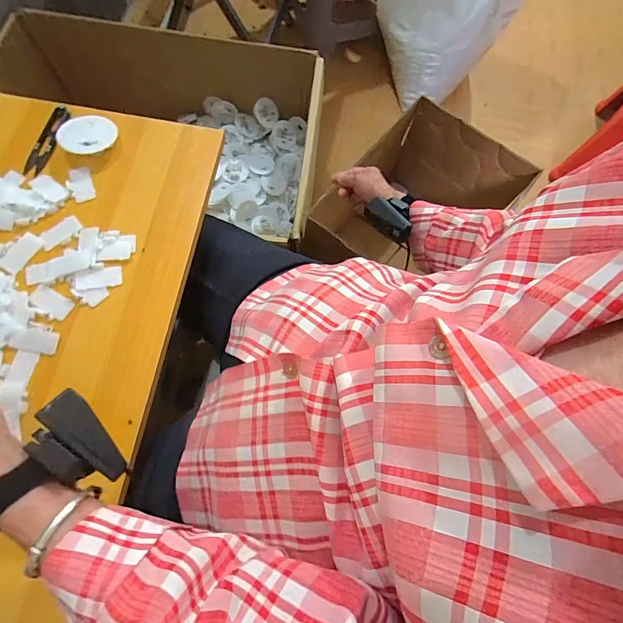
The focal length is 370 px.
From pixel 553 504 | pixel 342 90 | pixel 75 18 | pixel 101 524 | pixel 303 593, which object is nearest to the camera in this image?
pixel 553 504

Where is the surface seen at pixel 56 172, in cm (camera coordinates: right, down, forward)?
(-30.9, -16.9, 44.5)

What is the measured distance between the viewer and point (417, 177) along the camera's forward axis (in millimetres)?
961

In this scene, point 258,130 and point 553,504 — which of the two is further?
point 258,130

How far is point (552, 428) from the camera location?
0.132 m

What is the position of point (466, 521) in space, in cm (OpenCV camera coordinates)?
(6.4, 8.7, 15.1)

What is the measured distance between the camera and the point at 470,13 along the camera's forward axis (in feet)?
3.113

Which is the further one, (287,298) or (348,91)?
(348,91)

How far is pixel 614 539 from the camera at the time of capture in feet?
0.375

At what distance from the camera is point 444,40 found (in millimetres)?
1000

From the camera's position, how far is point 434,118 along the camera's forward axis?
2.703 ft

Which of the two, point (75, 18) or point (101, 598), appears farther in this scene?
point (75, 18)

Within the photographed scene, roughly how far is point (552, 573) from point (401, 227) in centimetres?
42.3

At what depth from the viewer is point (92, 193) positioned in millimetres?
442

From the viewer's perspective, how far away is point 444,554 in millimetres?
148

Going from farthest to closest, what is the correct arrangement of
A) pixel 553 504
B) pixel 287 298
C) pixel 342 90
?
1. pixel 342 90
2. pixel 287 298
3. pixel 553 504

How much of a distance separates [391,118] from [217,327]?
0.940 metres

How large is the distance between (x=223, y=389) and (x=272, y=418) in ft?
0.228

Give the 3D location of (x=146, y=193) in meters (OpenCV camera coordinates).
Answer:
(-0.200, -0.144, 0.445)

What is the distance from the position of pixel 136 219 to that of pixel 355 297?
0.934 feet

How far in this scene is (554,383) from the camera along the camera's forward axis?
140 mm

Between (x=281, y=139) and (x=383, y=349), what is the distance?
2.917 feet
